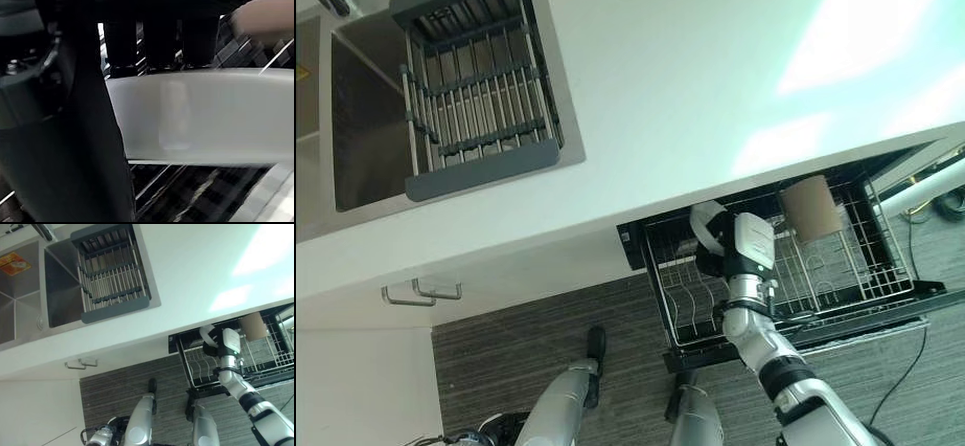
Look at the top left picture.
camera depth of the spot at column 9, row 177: 7 centimetres
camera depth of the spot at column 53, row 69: 5 centimetres
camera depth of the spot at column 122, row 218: 8 centimetres
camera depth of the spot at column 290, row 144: 11 centimetres
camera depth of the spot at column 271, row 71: 11 centimetres
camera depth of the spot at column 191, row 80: 10 centimetres
